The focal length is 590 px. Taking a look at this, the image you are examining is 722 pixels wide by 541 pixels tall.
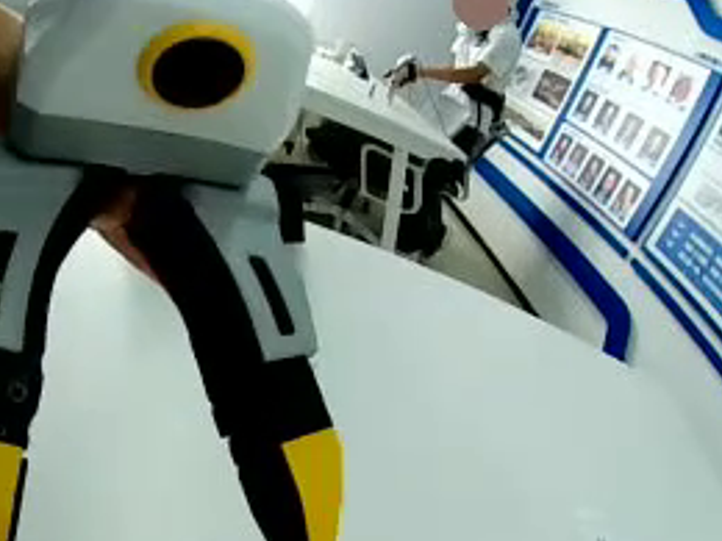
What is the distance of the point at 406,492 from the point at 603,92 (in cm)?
352.1

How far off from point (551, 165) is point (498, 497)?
11.433 feet

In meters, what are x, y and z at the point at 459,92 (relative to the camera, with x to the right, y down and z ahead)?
(0.518, -0.876, 2.781)

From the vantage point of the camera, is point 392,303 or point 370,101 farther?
point 370,101

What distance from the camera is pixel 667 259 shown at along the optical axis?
2.62m

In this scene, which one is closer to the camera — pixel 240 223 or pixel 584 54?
pixel 240 223

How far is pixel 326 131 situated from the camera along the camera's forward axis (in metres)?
2.70

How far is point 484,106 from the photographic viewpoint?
275.9cm

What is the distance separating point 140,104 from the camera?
13.7 cm

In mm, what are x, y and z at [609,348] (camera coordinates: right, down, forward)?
(1287, 308, 2810)

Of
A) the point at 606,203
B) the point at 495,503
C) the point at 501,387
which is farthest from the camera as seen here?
the point at 606,203

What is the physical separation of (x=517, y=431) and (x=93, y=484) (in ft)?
1.57

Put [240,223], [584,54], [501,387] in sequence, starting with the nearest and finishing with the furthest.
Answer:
[240,223]
[501,387]
[584,54]

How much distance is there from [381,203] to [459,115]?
0.58 metres

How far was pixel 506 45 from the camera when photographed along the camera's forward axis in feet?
8.63

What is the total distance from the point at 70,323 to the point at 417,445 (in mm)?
322

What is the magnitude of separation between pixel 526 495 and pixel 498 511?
0.199 feet

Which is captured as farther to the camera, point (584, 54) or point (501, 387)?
point (584, 54)

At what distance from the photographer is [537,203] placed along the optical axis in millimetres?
3726

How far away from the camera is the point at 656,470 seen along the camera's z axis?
0.79 meters

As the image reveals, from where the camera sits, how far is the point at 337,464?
0.16 m

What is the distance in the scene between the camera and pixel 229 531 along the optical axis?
0.34 meters

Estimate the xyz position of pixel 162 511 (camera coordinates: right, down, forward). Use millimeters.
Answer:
(-120, 148, 323)
